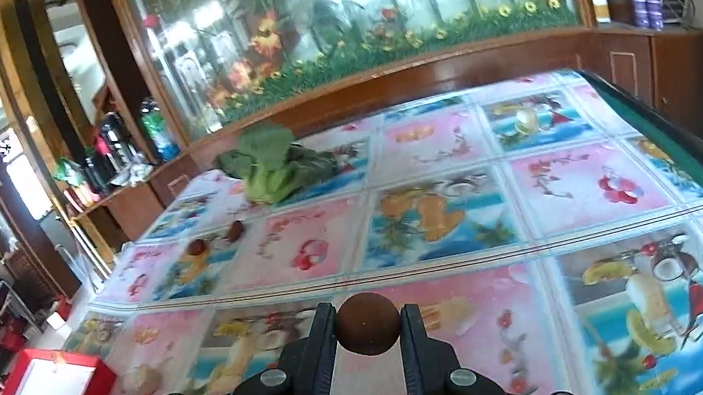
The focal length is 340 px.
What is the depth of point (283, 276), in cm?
30.0
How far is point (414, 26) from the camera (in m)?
1.097
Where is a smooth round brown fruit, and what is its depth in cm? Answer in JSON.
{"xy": [369, 331], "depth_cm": 10.9}
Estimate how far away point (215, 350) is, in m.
0.249
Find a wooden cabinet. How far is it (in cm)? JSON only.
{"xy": [482, 74], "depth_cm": 108.1}
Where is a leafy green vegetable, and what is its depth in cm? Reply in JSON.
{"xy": [268, 173], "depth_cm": 41.7}
